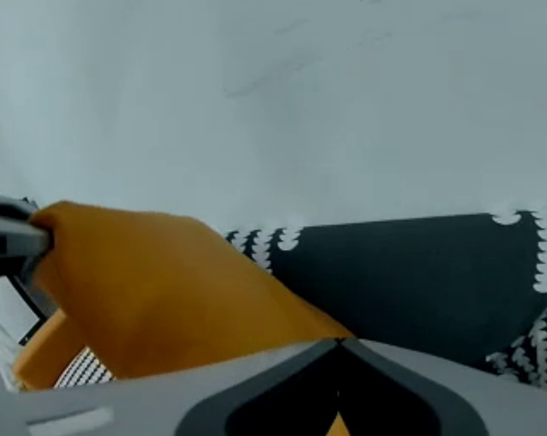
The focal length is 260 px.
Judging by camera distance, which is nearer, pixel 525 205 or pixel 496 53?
pixel 496 53

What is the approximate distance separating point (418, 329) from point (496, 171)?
31.4 centimetres

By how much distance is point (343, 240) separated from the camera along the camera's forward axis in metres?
0.455

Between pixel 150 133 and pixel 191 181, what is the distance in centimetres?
15.3

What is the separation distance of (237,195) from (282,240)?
0.145 meters

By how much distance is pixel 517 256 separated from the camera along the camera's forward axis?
281mm

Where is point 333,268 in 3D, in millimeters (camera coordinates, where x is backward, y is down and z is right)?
(-457, 93, 107)

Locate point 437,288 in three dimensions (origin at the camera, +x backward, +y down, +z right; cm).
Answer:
(-36.6, 12.3, 27.1)

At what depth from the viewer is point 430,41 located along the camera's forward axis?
0.262 meters

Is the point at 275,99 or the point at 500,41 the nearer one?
the point at 500,41

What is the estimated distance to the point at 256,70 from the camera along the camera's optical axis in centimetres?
40.7

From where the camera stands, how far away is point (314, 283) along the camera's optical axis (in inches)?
18.68

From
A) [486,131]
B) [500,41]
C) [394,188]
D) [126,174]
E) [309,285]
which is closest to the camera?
[500,41]

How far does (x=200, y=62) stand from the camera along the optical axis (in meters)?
0.448

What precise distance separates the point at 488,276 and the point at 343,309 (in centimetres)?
26.7

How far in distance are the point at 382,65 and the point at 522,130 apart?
0.230 metres

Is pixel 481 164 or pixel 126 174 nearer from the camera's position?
pixel 481 164

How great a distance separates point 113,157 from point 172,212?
0.255m

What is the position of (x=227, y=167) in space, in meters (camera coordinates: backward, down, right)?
(-0.550, -0.104, -0.098)

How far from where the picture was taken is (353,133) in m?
0.386

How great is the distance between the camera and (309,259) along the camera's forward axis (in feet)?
1.577

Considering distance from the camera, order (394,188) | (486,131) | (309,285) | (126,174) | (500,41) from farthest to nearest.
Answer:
(126,174) → (309,285) → (394,188) → (486,131) → (500,41)

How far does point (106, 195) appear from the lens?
2.887 ft
